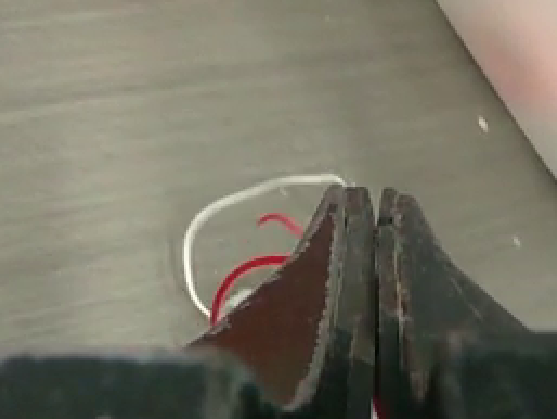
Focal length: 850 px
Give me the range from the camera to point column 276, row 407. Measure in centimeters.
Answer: I'd say 4.3cm.
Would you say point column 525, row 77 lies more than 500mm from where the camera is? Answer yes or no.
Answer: no
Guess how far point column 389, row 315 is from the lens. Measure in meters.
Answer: 0.090m or so.
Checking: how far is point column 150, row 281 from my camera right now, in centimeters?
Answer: Point column 150, row 281 sits about 36.1cm away.
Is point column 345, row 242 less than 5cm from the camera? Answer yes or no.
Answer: no
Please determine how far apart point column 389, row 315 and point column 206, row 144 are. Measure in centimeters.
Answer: The distance is about 28.9cm.
